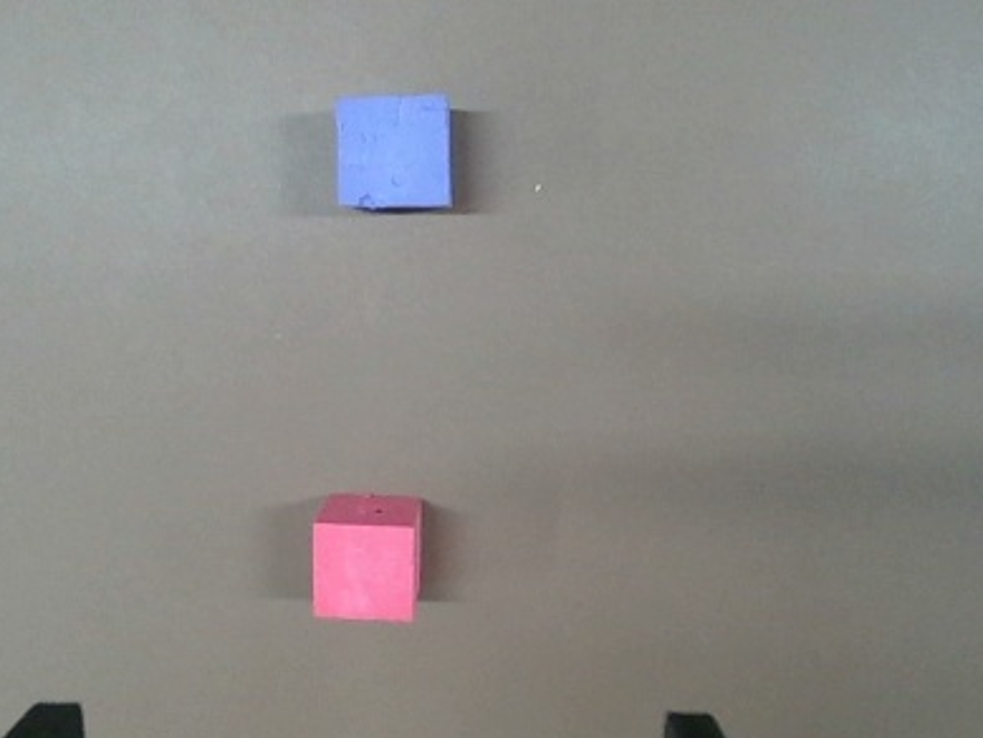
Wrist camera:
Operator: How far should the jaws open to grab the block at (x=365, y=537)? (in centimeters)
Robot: 6.1 centimeters
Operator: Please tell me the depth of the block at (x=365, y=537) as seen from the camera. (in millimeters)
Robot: 577 millimeters
